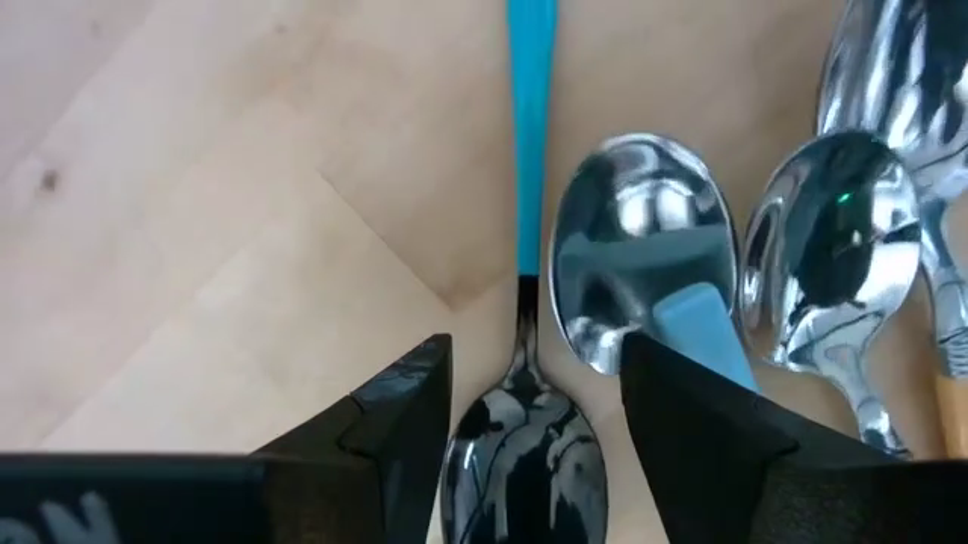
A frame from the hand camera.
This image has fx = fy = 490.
Input: From where the fingers are now, what move reaches the blue-handled spoon located at (495, 508)? Give all three directions.
Output: The fingertips need to go 8 mm left, 35 mm down and 8 mm back.
Input: How big a vertical shift, in the gripper's own frame, aims the gripper at the blue handle located at (536, 47)?
Output: Just 65 mm up.
Input: How far does the TCP still need to travel forward to reach the level of the blue handle located at (536, 47)?
Output: 12 mm or so.
